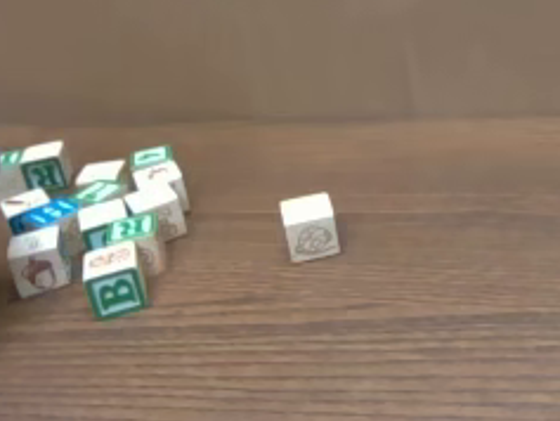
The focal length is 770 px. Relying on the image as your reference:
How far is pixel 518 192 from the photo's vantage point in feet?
1.639

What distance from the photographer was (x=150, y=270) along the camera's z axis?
495 millimetres

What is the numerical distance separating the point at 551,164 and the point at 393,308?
18.7 cm

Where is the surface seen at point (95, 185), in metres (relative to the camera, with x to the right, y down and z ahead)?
(-0.128, -0.019, 0.564)

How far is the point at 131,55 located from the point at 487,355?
0.478m

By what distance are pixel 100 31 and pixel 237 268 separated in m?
0.341

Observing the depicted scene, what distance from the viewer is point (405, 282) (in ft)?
1.434

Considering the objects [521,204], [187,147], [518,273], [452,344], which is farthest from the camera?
[187,147]

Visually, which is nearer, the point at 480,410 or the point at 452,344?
the point at 480,410

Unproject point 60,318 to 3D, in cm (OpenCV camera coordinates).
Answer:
(-12.7, 6.2, 47.7)

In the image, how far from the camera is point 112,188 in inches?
21.85

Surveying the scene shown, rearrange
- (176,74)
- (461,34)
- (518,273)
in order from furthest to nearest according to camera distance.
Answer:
(176,74) > (461,34) > (518,273)

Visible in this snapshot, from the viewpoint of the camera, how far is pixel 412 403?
355 mm

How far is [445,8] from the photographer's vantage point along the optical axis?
1.923 ft

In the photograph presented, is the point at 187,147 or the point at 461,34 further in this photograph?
the point at 187,147

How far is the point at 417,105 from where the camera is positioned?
0.638m

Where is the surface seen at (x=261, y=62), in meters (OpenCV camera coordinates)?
(-0.015, -0.130, 0.675)

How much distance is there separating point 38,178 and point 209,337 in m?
0.272

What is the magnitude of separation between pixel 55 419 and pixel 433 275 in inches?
8.29

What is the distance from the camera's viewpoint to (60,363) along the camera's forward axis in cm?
43.9

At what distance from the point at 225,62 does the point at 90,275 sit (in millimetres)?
292

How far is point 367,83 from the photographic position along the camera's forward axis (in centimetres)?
64.5

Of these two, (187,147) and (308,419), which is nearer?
(308,419)
